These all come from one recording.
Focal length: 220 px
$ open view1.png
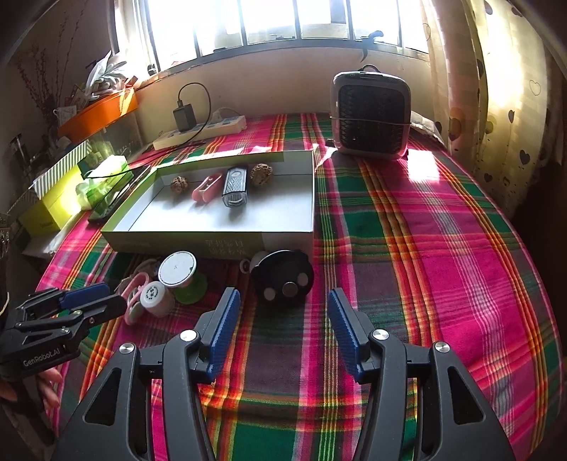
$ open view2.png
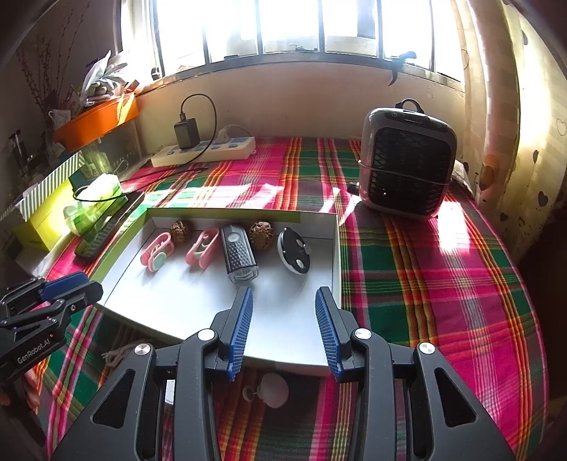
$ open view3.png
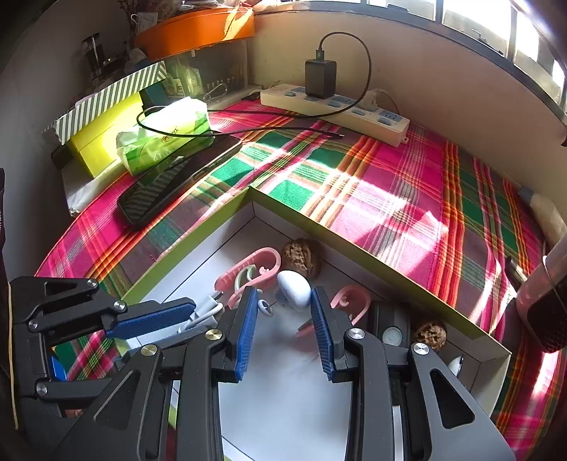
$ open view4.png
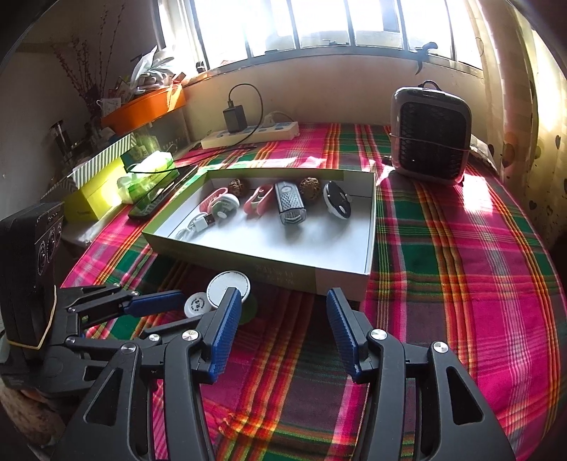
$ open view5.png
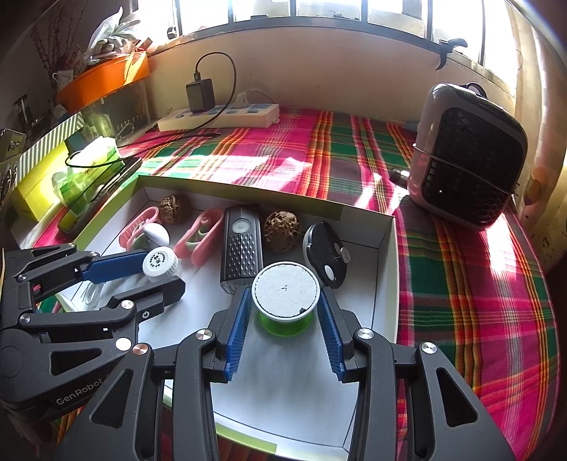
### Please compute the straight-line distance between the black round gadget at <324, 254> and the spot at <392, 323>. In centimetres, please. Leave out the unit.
5.5

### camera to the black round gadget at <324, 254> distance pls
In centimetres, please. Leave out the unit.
12.5

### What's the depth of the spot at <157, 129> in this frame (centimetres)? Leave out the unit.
40.2

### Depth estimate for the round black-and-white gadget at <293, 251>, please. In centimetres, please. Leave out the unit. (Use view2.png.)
19.4

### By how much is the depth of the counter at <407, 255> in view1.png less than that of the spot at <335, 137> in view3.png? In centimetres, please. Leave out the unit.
9.3

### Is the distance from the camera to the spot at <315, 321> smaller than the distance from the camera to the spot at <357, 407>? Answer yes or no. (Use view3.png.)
No

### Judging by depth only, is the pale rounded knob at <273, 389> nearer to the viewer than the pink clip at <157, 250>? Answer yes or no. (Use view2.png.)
Yes

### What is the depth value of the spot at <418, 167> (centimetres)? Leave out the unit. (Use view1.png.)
28.0

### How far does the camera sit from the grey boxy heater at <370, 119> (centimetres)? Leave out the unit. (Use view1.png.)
25.2

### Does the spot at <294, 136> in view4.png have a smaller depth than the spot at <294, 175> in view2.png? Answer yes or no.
No

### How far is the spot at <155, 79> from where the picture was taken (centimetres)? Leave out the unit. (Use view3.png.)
25.6

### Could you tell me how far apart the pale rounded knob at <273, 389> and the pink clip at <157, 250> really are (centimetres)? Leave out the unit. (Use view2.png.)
18.5

